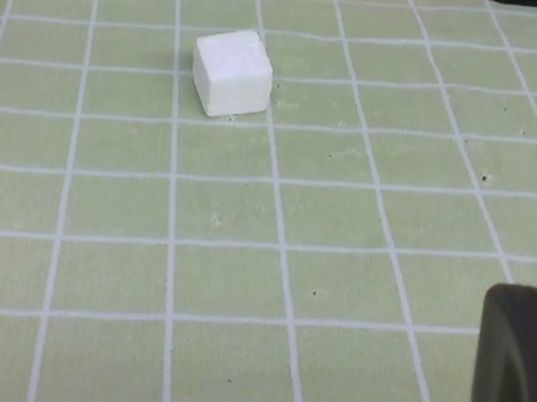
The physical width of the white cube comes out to 4 centimetres.
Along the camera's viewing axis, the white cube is 44 centimetres out.
